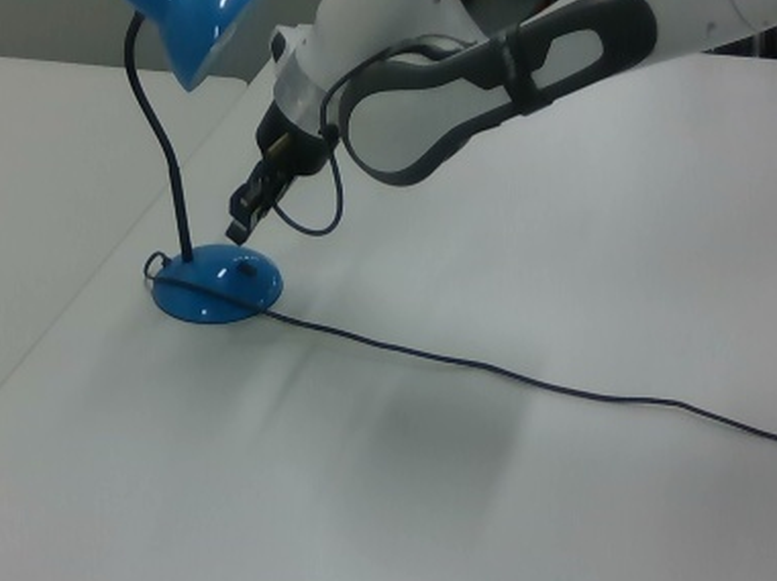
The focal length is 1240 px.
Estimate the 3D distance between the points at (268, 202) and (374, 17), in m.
0.24
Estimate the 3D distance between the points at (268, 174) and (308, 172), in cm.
3.9
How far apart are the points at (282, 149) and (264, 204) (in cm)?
8.4
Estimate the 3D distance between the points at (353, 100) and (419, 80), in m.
0.06
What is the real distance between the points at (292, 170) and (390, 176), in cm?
17.5
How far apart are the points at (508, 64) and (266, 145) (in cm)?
29.7
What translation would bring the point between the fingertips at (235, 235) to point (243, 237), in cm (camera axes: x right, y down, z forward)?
0.8, 0.3, -1.3
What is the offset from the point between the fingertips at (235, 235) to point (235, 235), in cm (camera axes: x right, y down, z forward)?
0.0, 0.2, -1.7
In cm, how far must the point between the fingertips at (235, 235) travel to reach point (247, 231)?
2.3
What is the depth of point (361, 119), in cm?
99.6
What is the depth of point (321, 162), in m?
1.18
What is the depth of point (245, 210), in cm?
119.5
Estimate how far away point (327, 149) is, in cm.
116.6
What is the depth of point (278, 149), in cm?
116.6
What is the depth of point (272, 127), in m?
1.16
